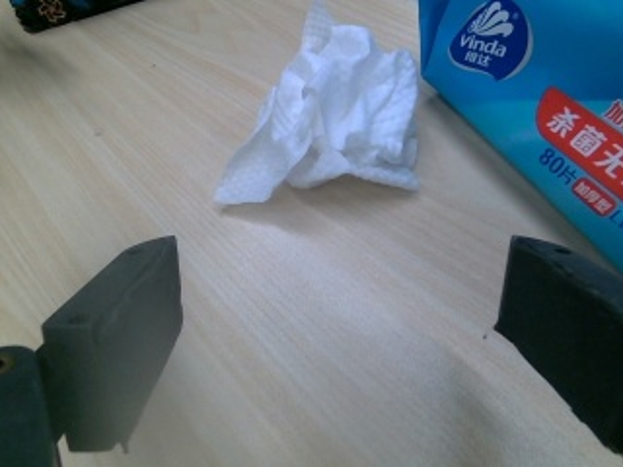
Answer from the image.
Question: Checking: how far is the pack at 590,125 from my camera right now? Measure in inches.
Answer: 5.2 in

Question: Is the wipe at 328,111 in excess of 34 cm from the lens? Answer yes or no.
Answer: no

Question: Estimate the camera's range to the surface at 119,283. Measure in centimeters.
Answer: 7.3 cm

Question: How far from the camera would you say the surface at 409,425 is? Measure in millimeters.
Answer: 121 mm

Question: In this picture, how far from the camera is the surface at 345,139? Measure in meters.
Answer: 0.154 m

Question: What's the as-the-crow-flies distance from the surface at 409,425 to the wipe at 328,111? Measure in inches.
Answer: 4.2 in

